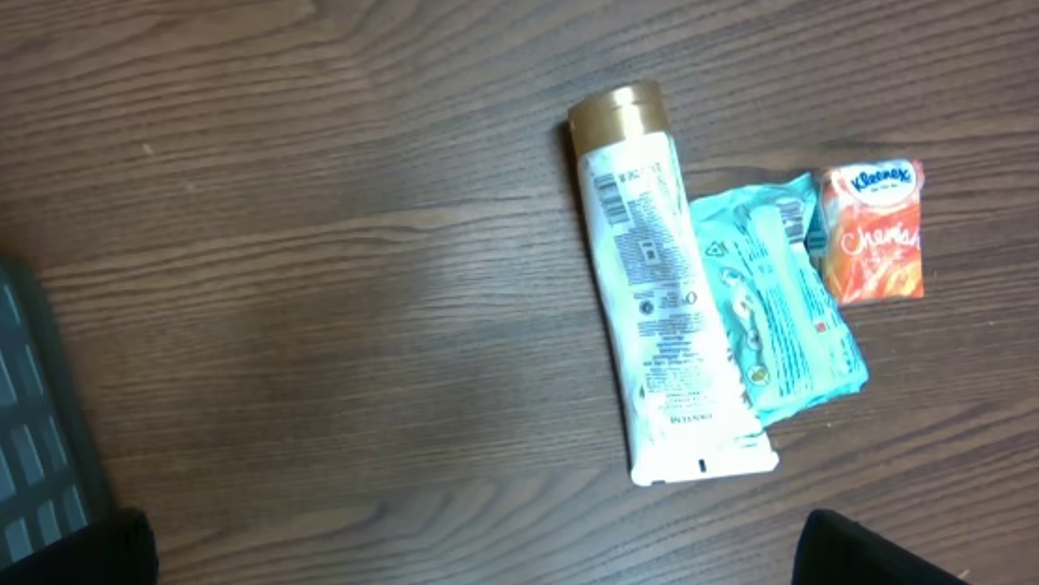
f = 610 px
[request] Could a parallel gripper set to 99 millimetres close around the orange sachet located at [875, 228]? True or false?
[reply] True
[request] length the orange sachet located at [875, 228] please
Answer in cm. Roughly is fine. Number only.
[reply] 7
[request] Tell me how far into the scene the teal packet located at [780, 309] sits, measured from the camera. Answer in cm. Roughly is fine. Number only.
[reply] 32
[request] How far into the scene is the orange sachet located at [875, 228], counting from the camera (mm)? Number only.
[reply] 310
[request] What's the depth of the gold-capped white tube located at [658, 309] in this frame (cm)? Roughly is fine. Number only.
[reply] 31
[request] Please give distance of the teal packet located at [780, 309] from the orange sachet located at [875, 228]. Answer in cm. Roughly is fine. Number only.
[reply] 6
